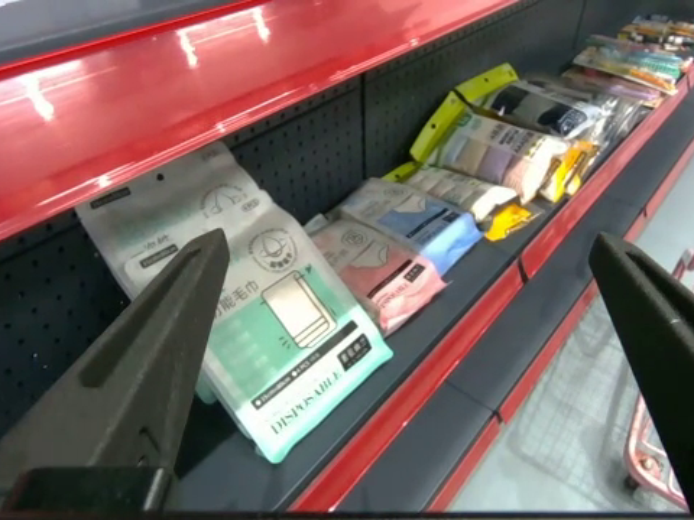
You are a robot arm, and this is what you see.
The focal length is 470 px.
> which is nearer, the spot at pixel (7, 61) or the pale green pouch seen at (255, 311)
The spot at pixel (7, 61), I think.
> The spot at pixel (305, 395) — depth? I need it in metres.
Looks like 0.484 metres.
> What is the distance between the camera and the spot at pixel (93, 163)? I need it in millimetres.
Depth: 155 millimetres.
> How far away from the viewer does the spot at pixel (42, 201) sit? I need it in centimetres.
Roughly 14.8 centimetres.
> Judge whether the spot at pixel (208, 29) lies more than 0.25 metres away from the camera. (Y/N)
N.
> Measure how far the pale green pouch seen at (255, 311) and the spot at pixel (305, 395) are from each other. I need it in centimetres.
It comes to 10.0 centimetres.
